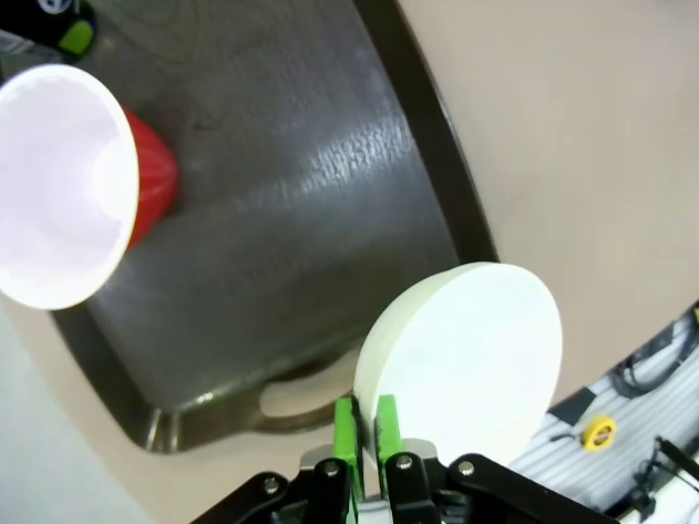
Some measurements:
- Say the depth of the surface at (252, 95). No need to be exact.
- 0.22 metres
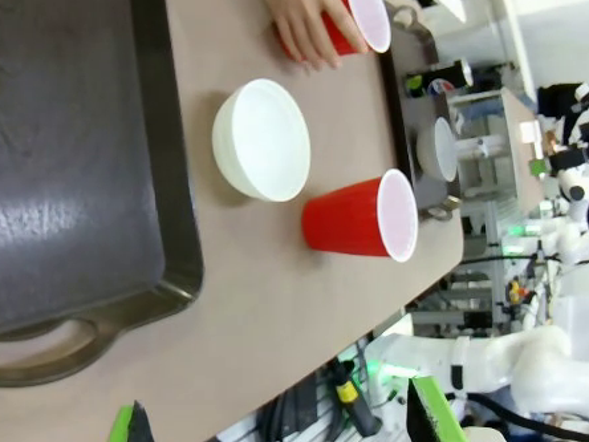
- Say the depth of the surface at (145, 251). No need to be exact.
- 0.37 metres
